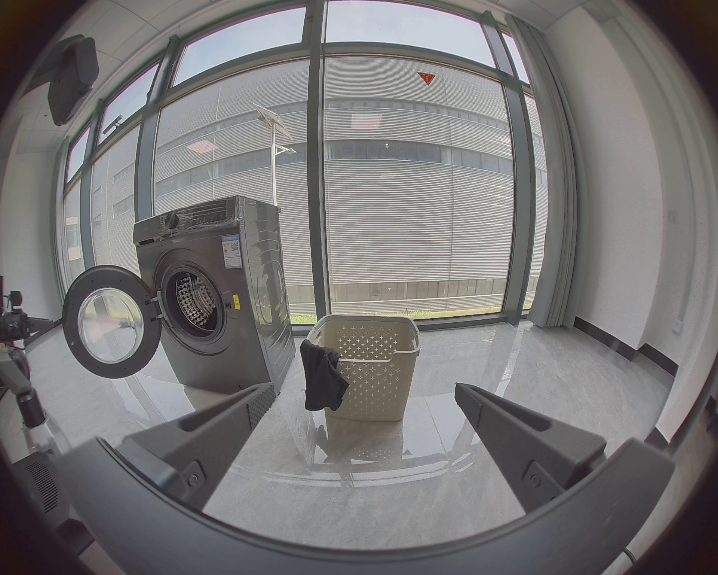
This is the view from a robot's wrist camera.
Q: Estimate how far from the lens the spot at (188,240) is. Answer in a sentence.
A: The spot at (188,240) sits about 53.9 centimetres away.
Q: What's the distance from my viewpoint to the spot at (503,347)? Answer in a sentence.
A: The spot at (503,347) sits about 104.2 centimetres away.
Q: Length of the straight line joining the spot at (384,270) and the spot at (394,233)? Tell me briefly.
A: Around 24.6 centimetres, point to point.
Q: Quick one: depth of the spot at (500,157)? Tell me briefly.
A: Depth: 106.7 centimetres.
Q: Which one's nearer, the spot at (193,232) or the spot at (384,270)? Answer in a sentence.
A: Pretty sure it's the spot at (193,232).
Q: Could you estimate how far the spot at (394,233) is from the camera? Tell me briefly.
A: About 119.1 centimetres from the camera.
